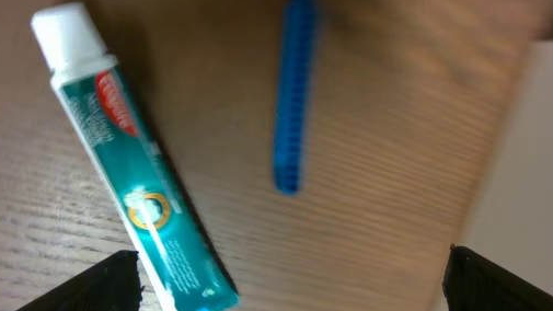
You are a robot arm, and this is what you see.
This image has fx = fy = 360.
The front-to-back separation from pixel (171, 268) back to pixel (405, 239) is 0.05 m.
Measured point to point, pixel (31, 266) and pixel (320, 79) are 0.15 m apart.
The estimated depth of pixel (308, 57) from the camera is 0.16 m.
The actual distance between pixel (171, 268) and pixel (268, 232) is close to 0.05 m.
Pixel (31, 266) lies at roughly 0.15 m from the camera.
